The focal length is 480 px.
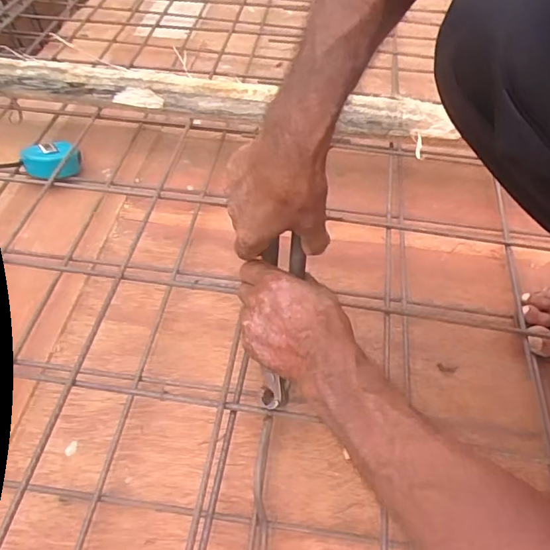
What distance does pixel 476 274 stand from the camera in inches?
26.20

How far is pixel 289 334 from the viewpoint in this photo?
392mm

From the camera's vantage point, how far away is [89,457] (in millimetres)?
493

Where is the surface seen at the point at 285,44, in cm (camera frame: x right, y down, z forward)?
(2.0, -45.5, 95.0)

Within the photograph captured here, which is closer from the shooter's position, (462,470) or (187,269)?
(462,470)

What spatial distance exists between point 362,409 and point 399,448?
3.8 centimetres

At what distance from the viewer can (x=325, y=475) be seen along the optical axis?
1.610 ft

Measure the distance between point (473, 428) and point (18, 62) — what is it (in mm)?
781

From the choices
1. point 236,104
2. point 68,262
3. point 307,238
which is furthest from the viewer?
point 236,104

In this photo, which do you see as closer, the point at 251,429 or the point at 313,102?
the point at 313,102

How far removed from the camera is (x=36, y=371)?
20.60 inches

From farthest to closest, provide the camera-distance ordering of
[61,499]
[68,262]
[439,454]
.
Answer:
1. [68,262]
2. [61,499]
3. [439,454]

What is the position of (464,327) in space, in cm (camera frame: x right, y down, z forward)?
(23.4, 6.4, 59.7)

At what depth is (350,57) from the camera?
1.014ft

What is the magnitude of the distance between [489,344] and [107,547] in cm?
46.8

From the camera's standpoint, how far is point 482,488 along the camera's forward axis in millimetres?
259

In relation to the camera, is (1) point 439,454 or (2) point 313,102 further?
(2) point 313,102

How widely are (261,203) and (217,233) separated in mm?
329

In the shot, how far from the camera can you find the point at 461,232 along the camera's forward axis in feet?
2.302

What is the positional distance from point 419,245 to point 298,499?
386mm

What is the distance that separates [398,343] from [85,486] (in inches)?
14.77

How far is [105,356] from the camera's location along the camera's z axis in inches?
22.22

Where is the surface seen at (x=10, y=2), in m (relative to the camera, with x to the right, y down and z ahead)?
(-0.498, -0.512, 0.908)
